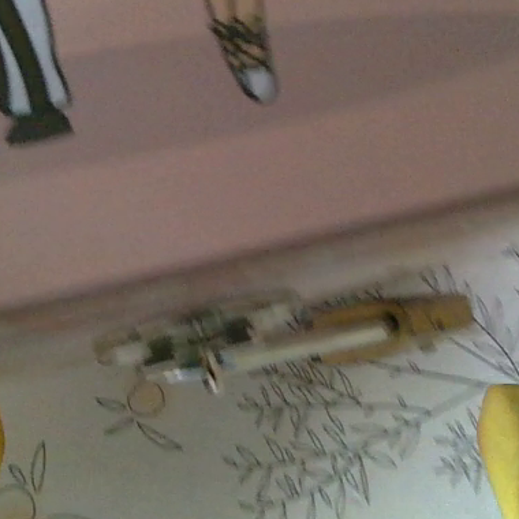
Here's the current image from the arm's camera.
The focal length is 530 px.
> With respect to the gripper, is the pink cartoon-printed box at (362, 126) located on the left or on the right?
right
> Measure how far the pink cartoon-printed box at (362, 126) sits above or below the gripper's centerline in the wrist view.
2.2 in up
